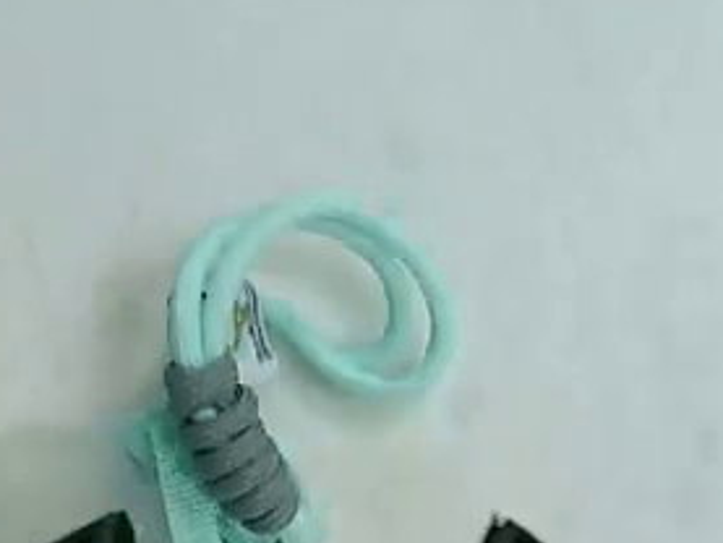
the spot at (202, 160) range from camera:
30.2 centimetres
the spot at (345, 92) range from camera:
31.1 centimetres
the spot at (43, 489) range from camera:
26.3 centimetres
